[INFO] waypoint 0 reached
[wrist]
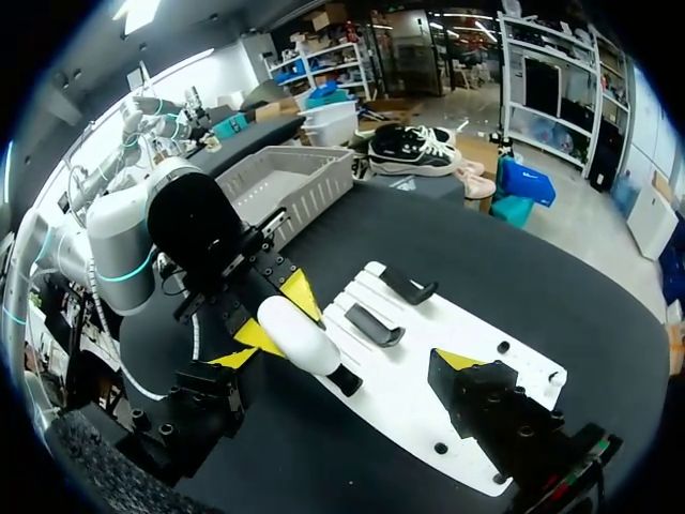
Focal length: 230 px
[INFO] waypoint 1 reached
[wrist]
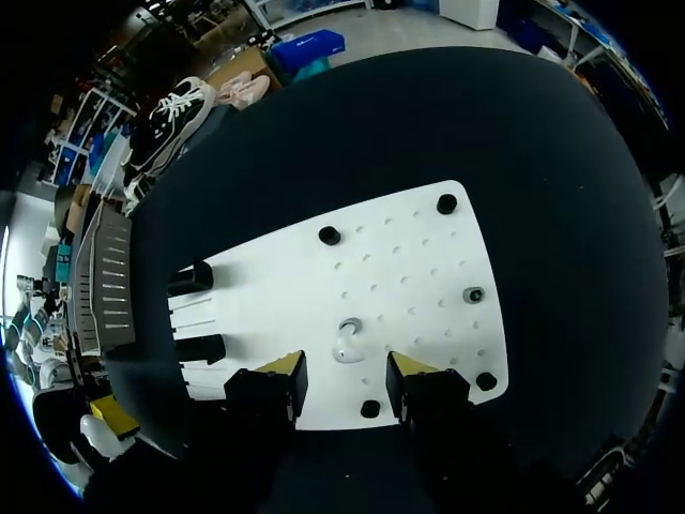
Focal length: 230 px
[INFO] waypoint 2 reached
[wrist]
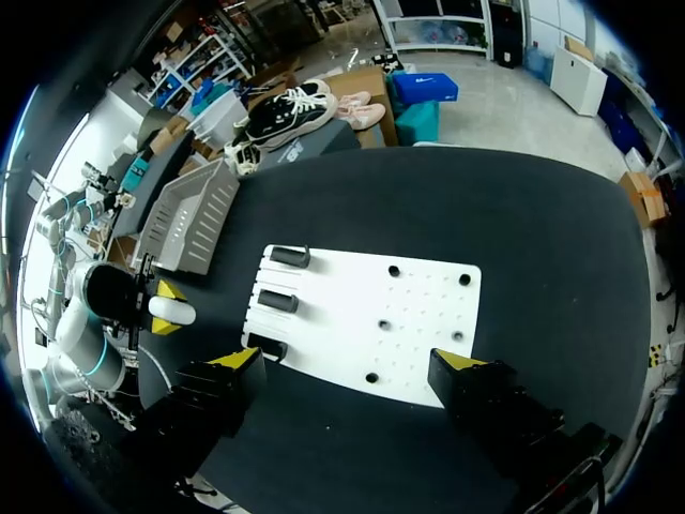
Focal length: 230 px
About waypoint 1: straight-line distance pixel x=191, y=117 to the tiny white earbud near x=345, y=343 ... 24.6 in.
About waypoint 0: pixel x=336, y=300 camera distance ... 11.0 in.
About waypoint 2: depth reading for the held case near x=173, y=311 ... 6.9 in.
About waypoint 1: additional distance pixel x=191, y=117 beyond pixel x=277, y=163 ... 7.3 in.
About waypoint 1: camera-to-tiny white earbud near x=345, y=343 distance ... 5.6 in.
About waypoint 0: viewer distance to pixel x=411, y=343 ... 8.8 in.
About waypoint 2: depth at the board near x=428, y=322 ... 8.9 in.
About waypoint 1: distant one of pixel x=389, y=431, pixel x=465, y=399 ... Pixel x=389, y=431.
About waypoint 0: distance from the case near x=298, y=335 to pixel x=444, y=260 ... 9.6 in.
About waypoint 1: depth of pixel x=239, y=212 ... 7.4 in.
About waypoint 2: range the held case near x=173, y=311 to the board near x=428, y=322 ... 10.5 in.
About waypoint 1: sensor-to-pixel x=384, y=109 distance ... 6.5 in.
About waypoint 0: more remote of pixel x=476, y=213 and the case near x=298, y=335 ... Pixel x=476, y=213.
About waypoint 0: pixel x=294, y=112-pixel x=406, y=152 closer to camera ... Pixel x=406, y=152.
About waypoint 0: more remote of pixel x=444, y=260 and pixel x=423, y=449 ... Pixel x=444, y=260.
